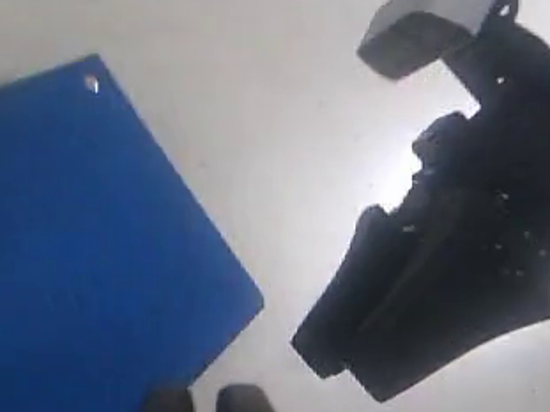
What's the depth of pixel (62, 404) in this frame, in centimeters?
Around 30.9 centimeters
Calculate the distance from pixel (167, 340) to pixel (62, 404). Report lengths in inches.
Around 2.4 inches
